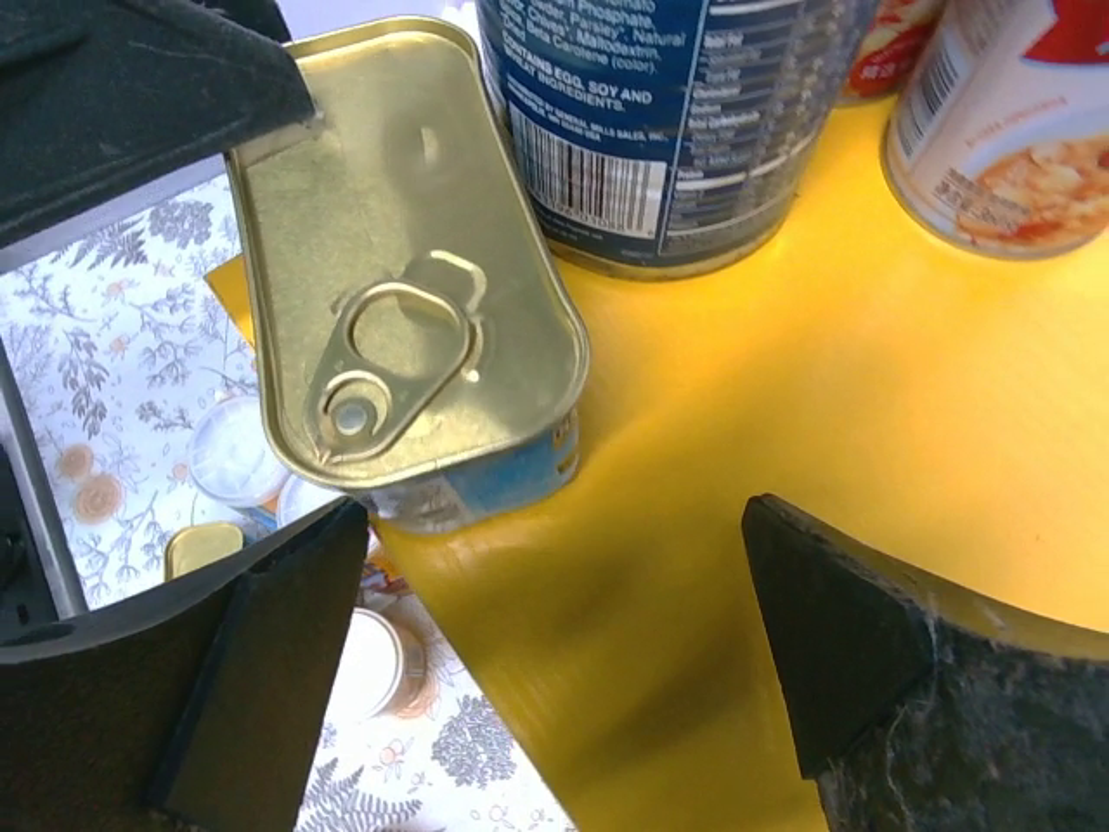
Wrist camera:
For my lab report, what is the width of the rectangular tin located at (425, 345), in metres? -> 0.052 meters.
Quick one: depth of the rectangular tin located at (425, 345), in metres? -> 0.113 meters.
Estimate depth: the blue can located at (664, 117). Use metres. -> 0.124 meters.
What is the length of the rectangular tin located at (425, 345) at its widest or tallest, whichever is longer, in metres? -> 0.105 meters.
